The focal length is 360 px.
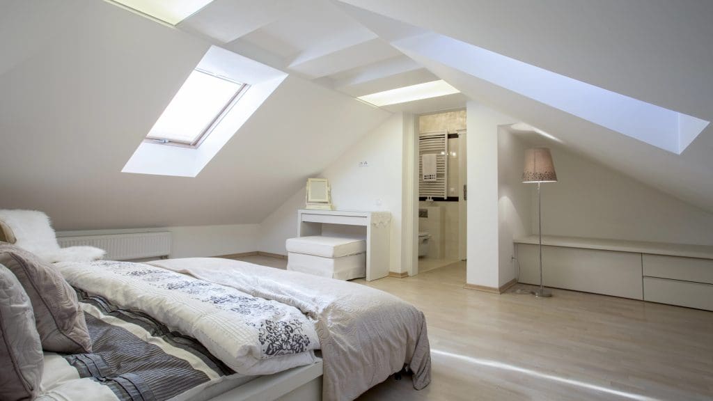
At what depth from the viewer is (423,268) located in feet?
18.2

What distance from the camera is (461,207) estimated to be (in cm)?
658

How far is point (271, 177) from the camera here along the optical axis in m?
5.25

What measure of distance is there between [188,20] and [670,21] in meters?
2.85

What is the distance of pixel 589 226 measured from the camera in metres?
4.59

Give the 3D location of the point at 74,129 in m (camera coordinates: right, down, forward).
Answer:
(-2.40, -0.61, 3.03)

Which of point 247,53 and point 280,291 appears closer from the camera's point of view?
point 280,291

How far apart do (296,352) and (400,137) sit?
3.87 metres

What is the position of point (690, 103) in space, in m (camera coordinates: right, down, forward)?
(1.05, -0.31, 1.12)

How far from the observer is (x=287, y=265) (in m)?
4.80

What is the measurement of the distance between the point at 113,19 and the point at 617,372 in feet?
13.0

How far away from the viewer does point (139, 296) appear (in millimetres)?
1566

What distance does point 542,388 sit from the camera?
1.95m

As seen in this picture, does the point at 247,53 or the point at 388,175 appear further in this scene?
the point at 388,175

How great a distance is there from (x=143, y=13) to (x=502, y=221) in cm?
386

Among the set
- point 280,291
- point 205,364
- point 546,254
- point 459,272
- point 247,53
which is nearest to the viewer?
point 205,364

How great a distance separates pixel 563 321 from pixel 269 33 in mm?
3548

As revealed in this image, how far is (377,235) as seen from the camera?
4.63 metres

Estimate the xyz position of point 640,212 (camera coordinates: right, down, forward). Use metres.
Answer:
(3.39, 0.15, 4.27)

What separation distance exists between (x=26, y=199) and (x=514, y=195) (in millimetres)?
5376

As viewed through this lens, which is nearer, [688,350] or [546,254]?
[688,350]

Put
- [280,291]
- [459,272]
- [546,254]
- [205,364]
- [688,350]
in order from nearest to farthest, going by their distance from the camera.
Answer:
[205,364]
[280,291]
[688,350]
[546,254]
[459,272]

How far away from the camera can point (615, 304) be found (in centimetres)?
359
